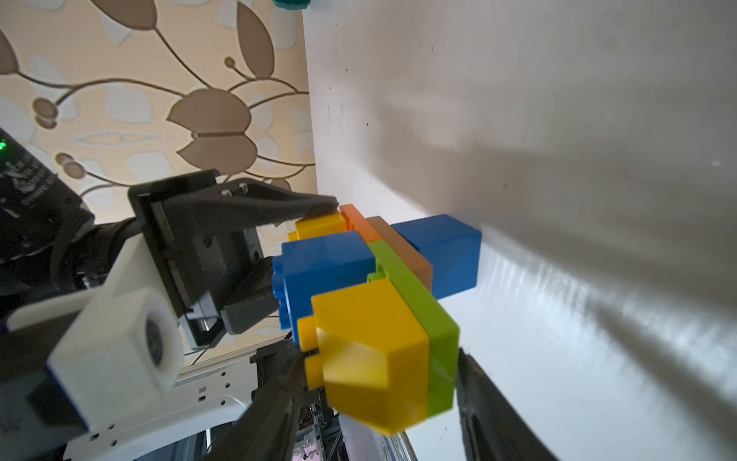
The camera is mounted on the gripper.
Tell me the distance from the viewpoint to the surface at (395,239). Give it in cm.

About 13.0 cm.

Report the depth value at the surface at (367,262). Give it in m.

0.111 m, roughly.

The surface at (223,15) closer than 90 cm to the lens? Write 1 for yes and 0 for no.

1

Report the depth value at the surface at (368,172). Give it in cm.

The depth is 23.4 cm.

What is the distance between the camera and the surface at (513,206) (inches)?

Depth: 4.2 in.

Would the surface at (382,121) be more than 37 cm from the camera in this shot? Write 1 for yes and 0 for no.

0

